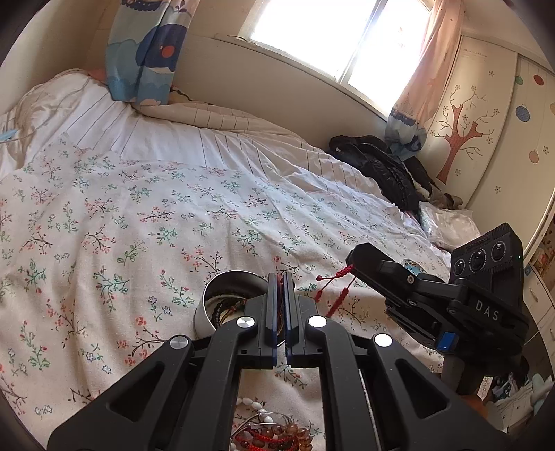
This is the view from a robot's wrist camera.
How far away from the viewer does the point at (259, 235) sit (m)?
0.343 m, roughly.
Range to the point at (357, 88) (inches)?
Somewhere near 44.0 in.
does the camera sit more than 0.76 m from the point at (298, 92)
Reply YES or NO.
YES
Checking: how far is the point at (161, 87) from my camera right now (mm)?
Depth: 621 mm.
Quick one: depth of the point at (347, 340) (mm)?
I'd say 68 mm.
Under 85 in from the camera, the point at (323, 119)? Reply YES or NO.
YES
